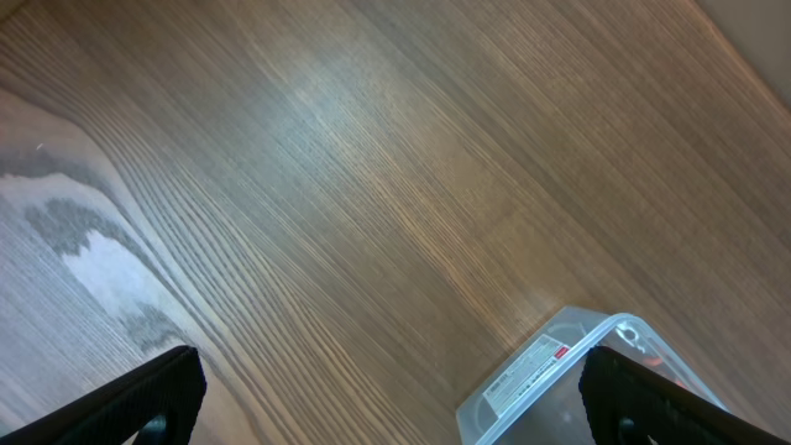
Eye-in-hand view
Lining up the fingers on the container @ x=523, y=408 means moving them 9.5 cm to the right and 18.4 cm down.
In the gripper's forward direction, the gap from the tips to the container @ x=523, y=408 measures 13.8 cm.
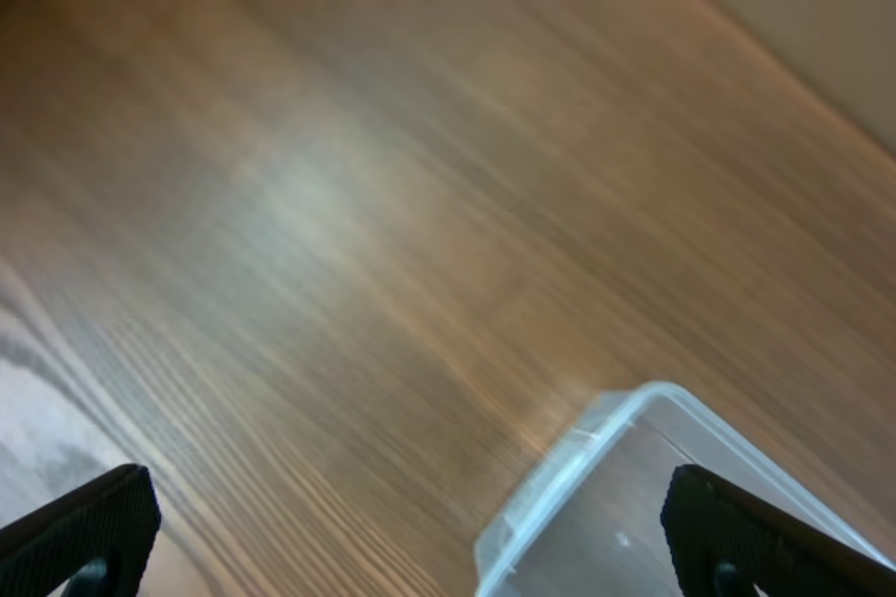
Lining up the fingers on the container @ x=571, y=541 means moving them 11.8 cm to the right and 27.2 cm down.
In the gripper's forward direction, the gap from the tips to the container @ x=571, y=541 measures 21.5 cm.
